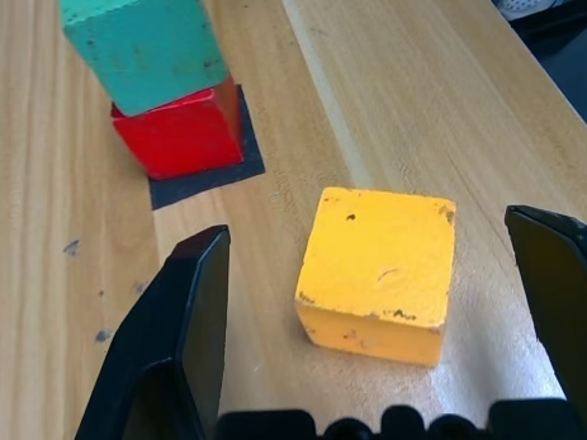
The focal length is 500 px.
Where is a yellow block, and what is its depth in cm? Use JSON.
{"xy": [374, 268], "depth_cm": 13.6}
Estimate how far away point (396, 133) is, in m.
0.197
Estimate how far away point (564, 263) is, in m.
0.098
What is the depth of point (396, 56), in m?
0.220
